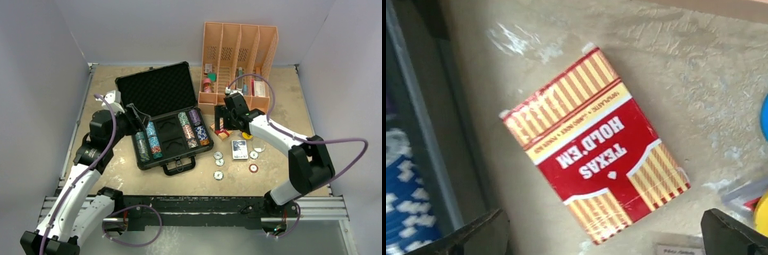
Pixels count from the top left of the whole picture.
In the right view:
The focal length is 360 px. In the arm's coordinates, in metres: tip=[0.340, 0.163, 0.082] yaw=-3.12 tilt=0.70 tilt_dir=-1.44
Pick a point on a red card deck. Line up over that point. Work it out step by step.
Red card deck: at (596, 144)
Where the gripper would land: (614, 190)
Gap right in the image ≈ -0.009 m
Gap up in the image ≈ 0.025 m
Image right, in the arm's axes = (cos(yaw), sin(yaw)) = (cos(-3.12), sin(-3.12)) = (-1.000, -0.022)
Image up, in the arm's axes = (-sin(yaw), cos(yaw)) = (0.022, -1.000)
Move = gap right × image right + gap up × image up = -0.009 × (-1.000, -0.022) + 0.025 × (0.022, -1.000) = (0.010, -0.025) m
Target = tip + move = (0.340, 0.163) + (0.010, -0.025) = (0.350, 0.138) m
Length of the move = √(0.010² + (-0.025)²) = 0.027 m
Lined up to begin with (within 0.02 m)? 0.027 ≥ 0.02, so no
